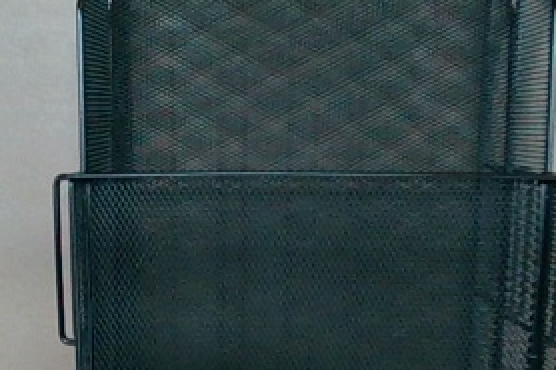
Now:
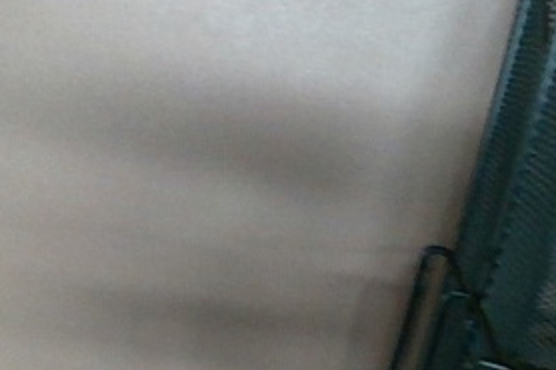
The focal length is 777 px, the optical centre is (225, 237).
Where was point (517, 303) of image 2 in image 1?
[92, 148]
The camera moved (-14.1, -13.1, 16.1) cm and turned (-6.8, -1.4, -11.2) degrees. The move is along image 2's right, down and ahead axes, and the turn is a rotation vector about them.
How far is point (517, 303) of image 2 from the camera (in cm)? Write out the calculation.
In image 1: (92, 148)
Lens distortion: small
With the camera's turn undone = (92, 148) rotated by (6.8, 1.4, 11.2) degrees = (138, 31)
Shift in x = 138 − 517 = -379 px
Pixels from centre = 138 − 225 = -87 px
Depth = (focal length × move right − pixels from centre × move ahead) ÷ shift = (777 × (-14.1) − (-87) × 16.1) ÷ (-379) = (-10955.7 − (-1400.7)) ÷ (-379) = -9555 ÷ (-379) = 25.2 cm
